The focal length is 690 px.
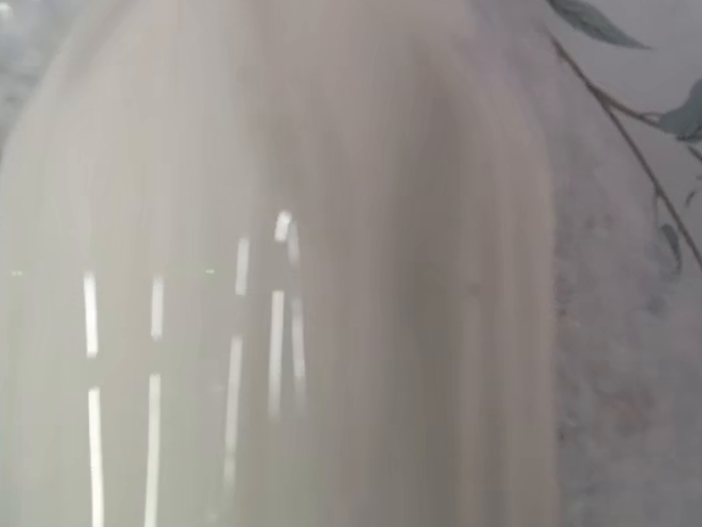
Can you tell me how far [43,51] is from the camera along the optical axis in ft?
0.39

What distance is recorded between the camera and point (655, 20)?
6.40 inches

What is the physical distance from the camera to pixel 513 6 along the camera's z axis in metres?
0.15

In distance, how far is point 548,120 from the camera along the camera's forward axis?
0.504 feet

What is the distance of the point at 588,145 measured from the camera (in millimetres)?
157

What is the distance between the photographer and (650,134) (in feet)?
0.53

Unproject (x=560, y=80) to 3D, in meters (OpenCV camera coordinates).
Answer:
(0.045, -0.038, 0.154)

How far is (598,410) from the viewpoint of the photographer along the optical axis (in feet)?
0.52

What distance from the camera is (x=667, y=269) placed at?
0.16 m

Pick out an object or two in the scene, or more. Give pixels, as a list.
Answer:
- vase [268,245]
